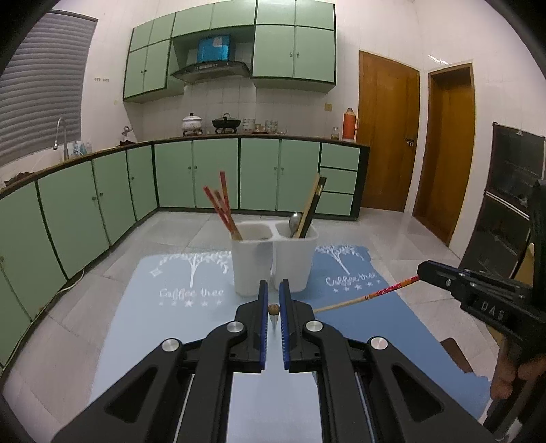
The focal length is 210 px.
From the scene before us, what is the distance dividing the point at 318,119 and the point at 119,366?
2.511 metres

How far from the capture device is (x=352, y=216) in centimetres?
201.7

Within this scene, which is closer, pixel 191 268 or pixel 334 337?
pixel 334 337

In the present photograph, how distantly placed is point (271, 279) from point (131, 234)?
68.91 inches

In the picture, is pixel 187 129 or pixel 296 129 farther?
pixel 296 129

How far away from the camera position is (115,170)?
1.272m

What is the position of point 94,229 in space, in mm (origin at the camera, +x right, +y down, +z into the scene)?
(-1291, -21, 1100)

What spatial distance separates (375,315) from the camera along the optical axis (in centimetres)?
33.9

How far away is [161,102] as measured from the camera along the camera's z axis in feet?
6.591

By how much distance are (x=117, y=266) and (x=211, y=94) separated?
2.069 meters

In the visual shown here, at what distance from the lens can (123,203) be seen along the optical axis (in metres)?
1.448

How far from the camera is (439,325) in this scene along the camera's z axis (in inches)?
32.27

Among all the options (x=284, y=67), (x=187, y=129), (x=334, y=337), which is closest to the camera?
(x=334, y=337)

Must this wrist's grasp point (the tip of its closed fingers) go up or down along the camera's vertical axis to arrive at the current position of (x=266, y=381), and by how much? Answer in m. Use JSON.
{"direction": "down", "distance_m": 0.166}

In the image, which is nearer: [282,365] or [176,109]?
[282,365]

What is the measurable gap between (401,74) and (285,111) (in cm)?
165.1

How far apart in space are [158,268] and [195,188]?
171.5cm

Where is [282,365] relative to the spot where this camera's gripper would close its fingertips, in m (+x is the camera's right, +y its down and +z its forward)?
(0.013, 0.154, 0.124)

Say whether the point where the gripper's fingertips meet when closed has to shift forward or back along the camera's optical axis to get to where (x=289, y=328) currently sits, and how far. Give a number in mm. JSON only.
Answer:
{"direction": "back", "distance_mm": 50}

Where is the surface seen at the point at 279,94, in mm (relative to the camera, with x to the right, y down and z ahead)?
(74, -1545, 1984)

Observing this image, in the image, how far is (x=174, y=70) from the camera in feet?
5.226

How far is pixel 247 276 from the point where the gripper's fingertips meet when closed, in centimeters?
23.5

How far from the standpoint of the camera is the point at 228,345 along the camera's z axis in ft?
0.229

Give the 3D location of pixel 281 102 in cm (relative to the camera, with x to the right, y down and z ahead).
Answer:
(9.0, -145.6, 202.5)

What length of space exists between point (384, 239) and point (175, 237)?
6.010ft

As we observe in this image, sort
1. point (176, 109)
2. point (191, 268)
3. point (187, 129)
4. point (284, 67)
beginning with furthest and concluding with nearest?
point (176, 109), point (187, 129), point (284, 67), point (191, 268)

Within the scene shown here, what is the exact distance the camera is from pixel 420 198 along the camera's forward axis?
2268mm
